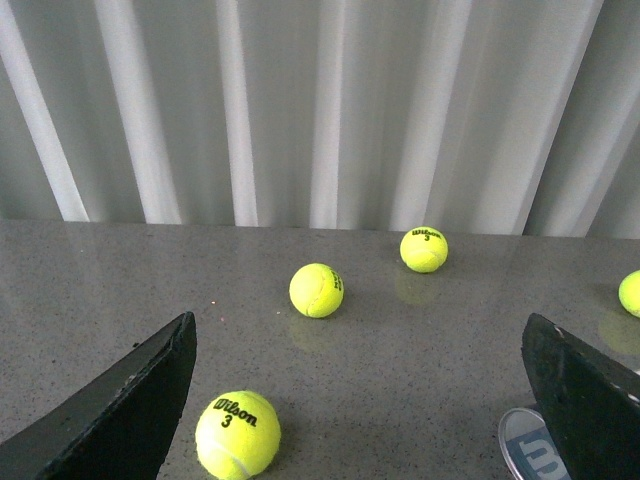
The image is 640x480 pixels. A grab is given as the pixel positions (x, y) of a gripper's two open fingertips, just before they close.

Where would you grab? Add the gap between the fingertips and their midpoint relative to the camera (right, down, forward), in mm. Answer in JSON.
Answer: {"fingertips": [[282, 289], [350, 294]], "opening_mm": 86, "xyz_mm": [-4, 58, 502]}

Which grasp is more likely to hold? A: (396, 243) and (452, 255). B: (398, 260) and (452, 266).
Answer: A

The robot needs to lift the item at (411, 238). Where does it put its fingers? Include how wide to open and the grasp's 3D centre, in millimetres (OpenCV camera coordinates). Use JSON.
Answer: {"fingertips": [[397, 248], [450, 254]], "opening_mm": 79, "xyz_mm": [156, 9, 599]}

